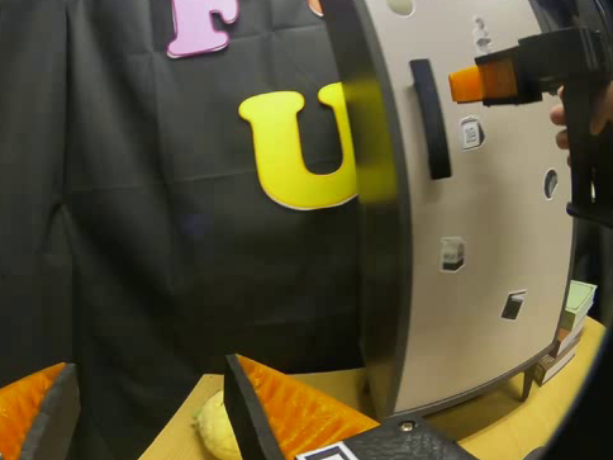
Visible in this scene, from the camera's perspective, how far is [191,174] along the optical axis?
39.42 inches

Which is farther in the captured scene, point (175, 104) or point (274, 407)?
point (175, 104)

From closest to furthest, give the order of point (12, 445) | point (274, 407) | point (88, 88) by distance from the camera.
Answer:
point (12, 445) < point (274, 407) < point (88, 88)

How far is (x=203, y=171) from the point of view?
3.288 feet

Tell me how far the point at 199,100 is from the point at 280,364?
0.862m

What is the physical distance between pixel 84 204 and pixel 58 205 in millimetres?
173

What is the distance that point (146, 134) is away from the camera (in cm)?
99.2

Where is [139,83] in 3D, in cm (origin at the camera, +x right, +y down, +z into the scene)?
(-44.9, -47.0, 99.1)

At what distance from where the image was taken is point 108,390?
109.1 centimetres

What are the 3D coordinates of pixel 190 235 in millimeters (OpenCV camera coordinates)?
(-296, 17, 1013)

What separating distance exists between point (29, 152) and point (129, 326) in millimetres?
722

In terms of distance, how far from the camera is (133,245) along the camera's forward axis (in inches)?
39.40

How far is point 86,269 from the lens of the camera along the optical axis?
1030 millimetres

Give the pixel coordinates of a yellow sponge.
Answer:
[218, 437]

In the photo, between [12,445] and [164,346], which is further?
[164,346]

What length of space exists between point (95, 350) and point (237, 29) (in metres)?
1.161

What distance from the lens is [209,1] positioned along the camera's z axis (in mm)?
1005

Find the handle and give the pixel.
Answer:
[431,121]

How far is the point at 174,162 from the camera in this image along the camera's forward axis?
1001 mm
